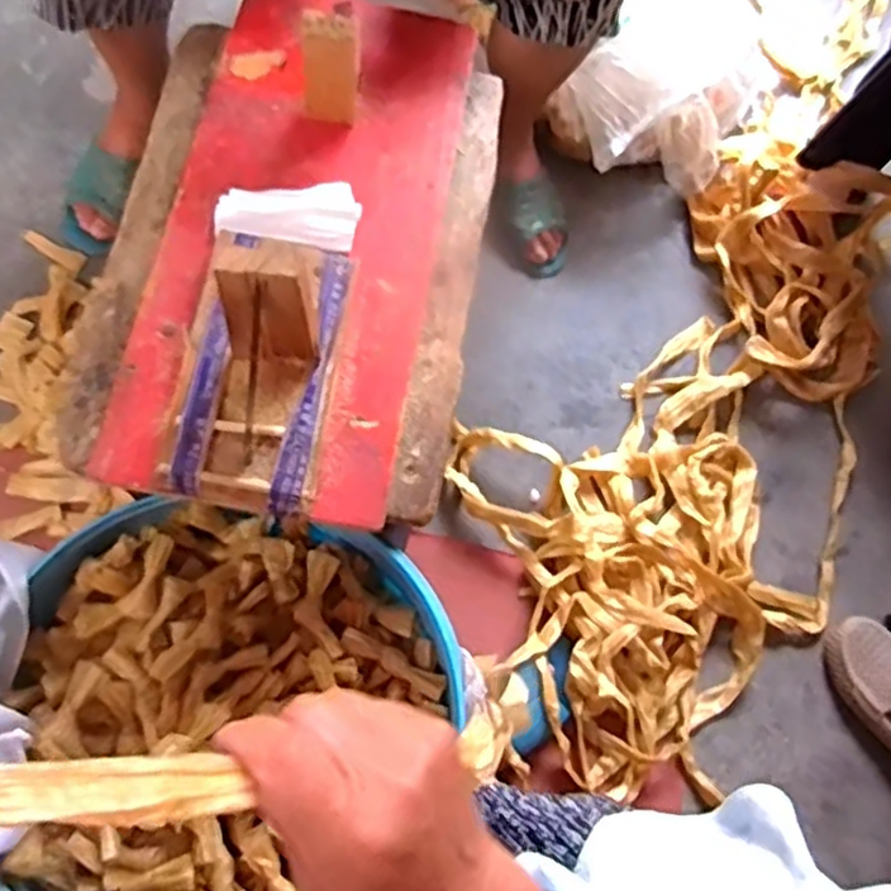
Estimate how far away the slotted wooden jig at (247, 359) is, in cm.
43.9
